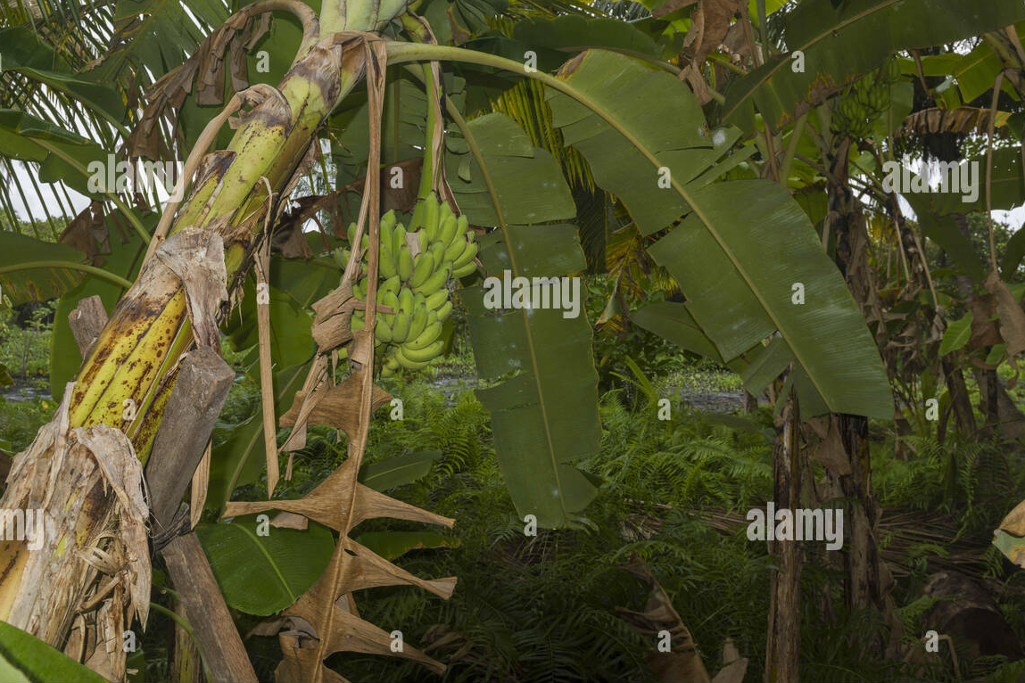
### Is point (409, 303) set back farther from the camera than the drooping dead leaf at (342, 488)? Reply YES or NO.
YES

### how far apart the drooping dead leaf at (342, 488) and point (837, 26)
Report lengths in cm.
approx. 193 centimetres

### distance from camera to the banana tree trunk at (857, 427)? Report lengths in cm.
approx. 322 centimetres

